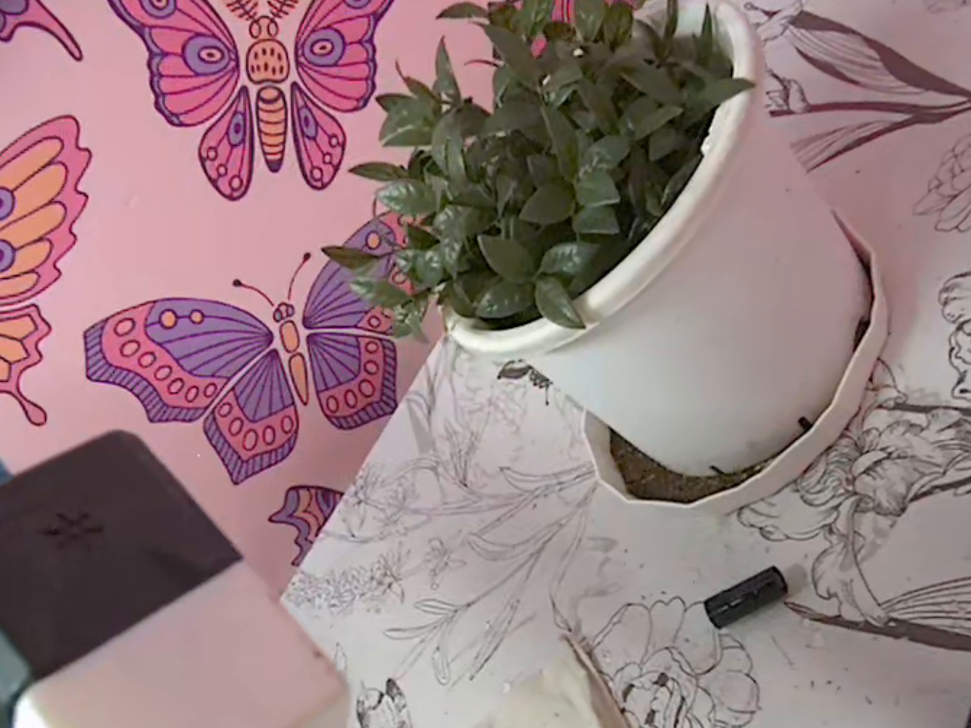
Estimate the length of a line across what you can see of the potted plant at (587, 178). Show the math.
Physical size ≈ 21.9 cm
Edge pixels: (404, 83), (862, 322)
Size in the image = sqrt((862 - 404)^2 + (322 - 83)^2) = 517 px
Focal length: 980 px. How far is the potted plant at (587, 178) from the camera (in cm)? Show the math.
Depth = focal length * physical size / size in the image = 980 * 21.9 / 517 = 41.5 cm
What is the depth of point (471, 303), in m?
0.416
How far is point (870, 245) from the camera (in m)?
0.447
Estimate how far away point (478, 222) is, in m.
0.392
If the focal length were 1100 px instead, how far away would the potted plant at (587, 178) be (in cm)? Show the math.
Depth = focal length * physical size / size in the image = 1100 * 21.9 / 517 = 46.6 cm
